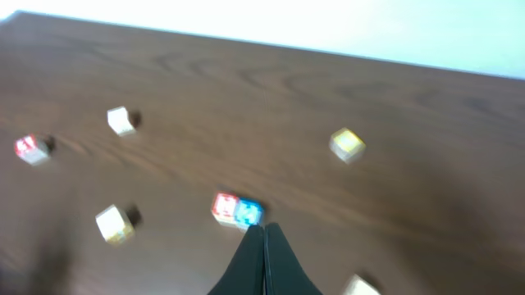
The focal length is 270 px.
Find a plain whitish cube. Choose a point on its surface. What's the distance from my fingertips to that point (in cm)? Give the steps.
Where the fingertips would meet: at (259, 244), depth ≈ 9.5 cm
Plain whitish cube: at (120, 125), depth ≈ 46.0 cm
Forward = object depth − fingertip depth = 46.0 − 9.5 = 36.5 cm
Right of the fingertips ≈ -24.1 cm
Down from the fingertips ≈ -7.1 cm
Total distance = √(forward² + right² + down²) = √(36.5² + (-24.1)² + (-7.1)²) = 44.3 cm
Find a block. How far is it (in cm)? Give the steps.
Pixel: (347, 144)
Edges: (336, 154), (355, 135)
Size in pixels = √((355 − 336)² + (154 − 135)²) = 27 px
True size ≈ 4.1 cm
Depth = focal length × true size / size in pixels = 270 × 4.1 / 27 = 41.0 cm
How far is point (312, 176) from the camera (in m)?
0.404
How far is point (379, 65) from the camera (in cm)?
52.2
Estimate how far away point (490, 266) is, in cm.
32.3
